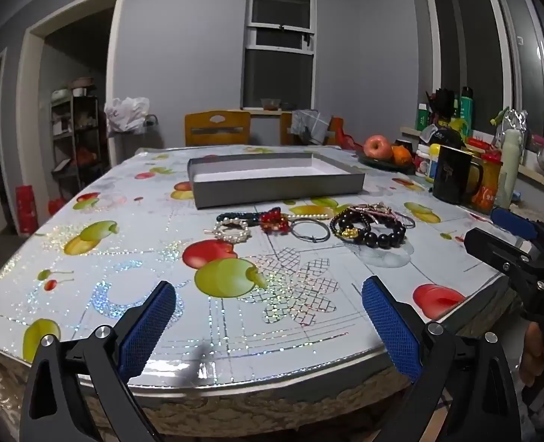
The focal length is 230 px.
The z-distance from the camera to the empty grey shallow box at [275, 187] is 33.7 centimeters.
Comparing how far the table at [119, 269] and the spot at pixel [293, 130] are from the camera, the nearer is the table at [119, 269].
In this image, the depth of the spot at pixel [254, 413] is roughly 10.9 centimeters.
Looking through the camera, the spot at pixel [195, 121] is about 129.9 centimeters away.
